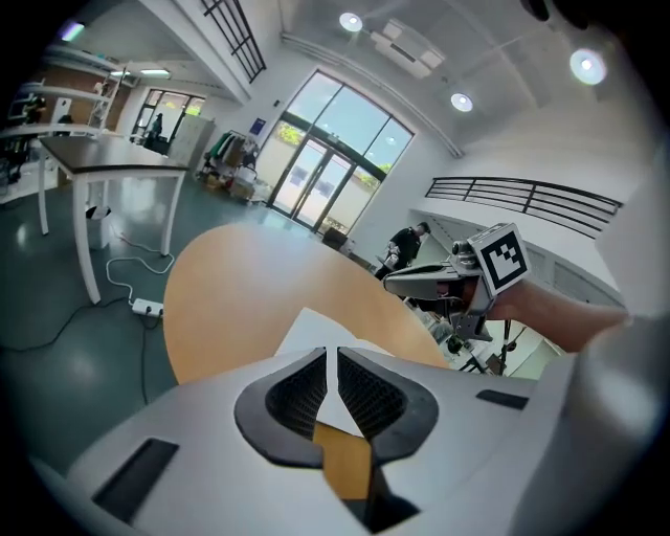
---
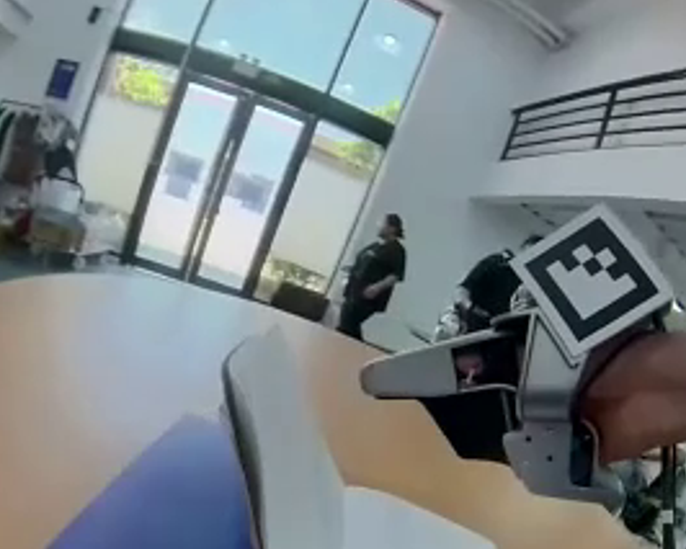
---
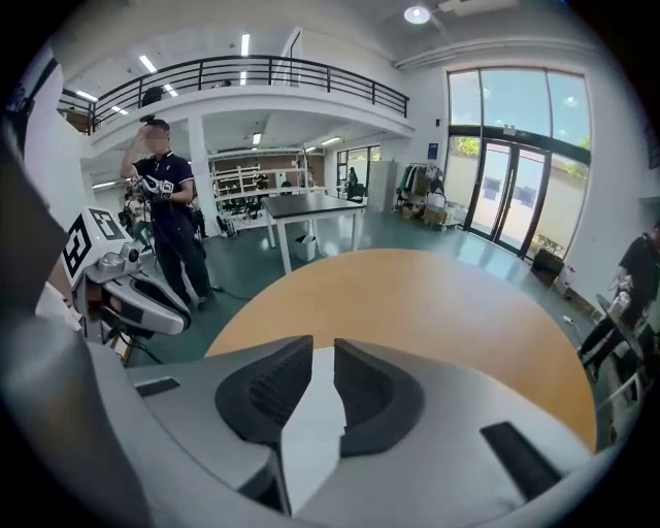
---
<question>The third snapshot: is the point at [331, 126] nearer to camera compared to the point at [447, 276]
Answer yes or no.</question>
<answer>no</answer>
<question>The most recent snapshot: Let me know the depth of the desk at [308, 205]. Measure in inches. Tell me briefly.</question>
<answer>Around 51.6 inches.</answer>
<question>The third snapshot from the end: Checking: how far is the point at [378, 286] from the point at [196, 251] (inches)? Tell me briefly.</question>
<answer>Best guess: 32.1 inches.</answer>
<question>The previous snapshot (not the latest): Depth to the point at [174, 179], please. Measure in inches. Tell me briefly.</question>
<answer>Looks like 165.2 inches.</answer>
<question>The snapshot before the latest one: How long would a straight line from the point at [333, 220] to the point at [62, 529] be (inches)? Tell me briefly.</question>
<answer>Close to 180.7 inches.</answer>
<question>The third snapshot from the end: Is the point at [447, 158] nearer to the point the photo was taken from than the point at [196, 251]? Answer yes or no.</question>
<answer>no</answer>
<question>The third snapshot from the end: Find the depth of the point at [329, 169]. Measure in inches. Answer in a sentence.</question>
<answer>The point at [329, 169] sits about 148.7 inches away.</answer>
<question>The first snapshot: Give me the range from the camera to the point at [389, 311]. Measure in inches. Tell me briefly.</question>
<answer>Estimated at 25.8 inches.</answer>
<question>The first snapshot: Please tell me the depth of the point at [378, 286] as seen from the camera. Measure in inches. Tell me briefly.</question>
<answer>About 34.0 inches from the camera.</answer>
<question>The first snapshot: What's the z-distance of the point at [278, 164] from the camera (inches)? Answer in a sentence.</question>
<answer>It's about 140.6 inches away.</answer>
